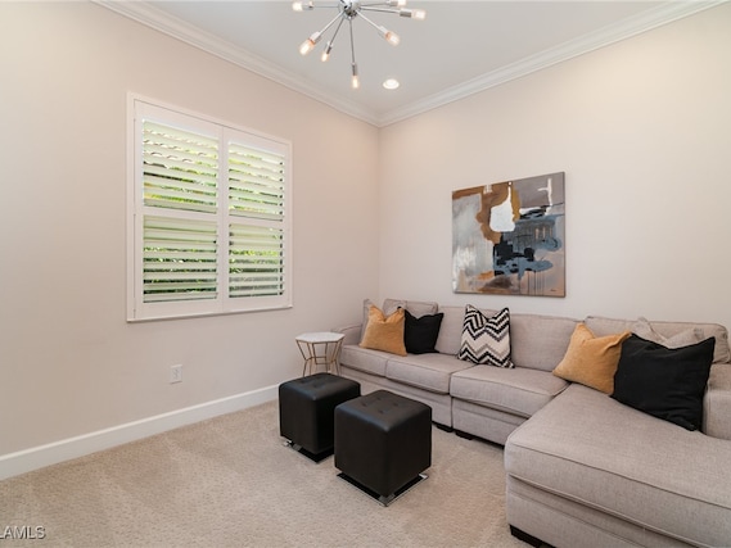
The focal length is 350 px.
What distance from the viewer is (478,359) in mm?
2934

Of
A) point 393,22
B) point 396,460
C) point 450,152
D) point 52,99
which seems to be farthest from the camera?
point 450,152

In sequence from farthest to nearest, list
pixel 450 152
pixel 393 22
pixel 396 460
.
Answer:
1. pixel 450 152
2. pixel 393 22
3. pixel 396 460

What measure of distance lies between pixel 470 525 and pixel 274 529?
0.96m

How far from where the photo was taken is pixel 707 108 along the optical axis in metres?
2.39

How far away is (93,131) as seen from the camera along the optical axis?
238 cm

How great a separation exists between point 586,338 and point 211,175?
10.4 ft

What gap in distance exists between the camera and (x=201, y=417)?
2.89 meters

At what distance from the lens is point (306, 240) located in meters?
3.66

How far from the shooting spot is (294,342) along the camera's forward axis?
11.7 feet

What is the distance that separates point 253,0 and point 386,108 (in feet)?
6.55

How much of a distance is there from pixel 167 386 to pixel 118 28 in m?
2.66

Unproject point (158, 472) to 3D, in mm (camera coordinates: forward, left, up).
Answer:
(2139, 1272, -1226)

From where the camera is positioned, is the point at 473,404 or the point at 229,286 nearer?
the point at 473,404

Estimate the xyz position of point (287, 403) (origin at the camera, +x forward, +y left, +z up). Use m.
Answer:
(2.47, 0.56, -0.93)

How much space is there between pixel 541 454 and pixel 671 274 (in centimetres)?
194

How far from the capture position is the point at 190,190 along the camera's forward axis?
9.26 ft

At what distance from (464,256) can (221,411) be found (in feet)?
8.94

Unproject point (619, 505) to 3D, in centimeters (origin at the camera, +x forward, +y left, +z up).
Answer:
(131, -97, -88)

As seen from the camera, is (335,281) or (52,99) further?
(335,281)

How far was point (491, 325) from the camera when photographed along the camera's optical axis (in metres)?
2.96

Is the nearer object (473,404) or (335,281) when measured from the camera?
(473,404)

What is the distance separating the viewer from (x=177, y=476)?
82.6 inches
